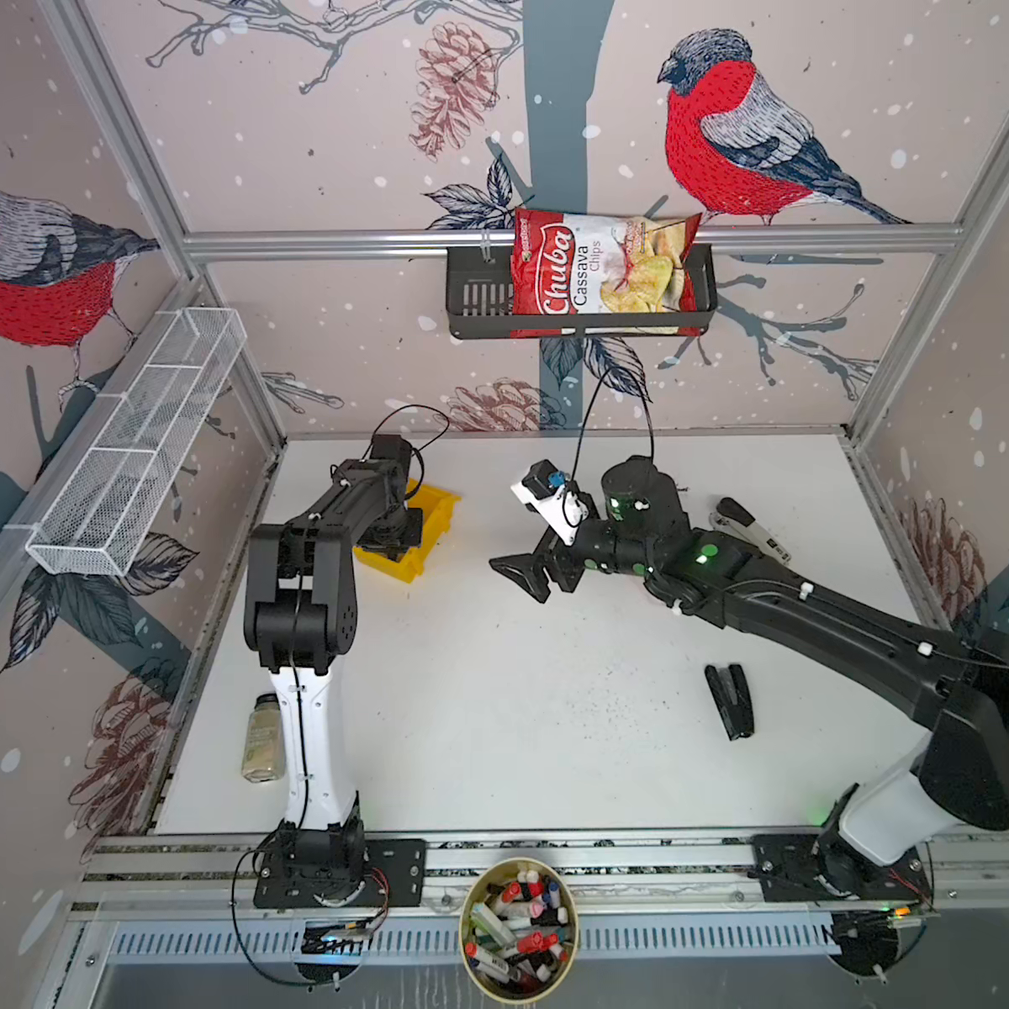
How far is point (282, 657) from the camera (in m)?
0.60
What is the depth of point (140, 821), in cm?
83.9
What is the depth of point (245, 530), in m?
1.15
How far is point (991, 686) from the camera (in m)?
0.48
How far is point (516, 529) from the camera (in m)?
1.09
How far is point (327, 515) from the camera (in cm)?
64.7
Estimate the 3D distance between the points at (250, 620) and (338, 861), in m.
0.28
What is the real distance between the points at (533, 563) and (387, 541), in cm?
36.3
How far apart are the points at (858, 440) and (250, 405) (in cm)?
122.1
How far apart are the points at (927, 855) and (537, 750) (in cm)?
50.1
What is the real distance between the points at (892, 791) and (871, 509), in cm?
70.0
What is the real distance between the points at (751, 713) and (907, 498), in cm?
55.0
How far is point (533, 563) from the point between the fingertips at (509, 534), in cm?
10.3
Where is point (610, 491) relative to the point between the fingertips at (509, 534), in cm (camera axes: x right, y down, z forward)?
10.4, -5.4, -15.8
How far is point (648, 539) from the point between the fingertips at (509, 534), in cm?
21.3
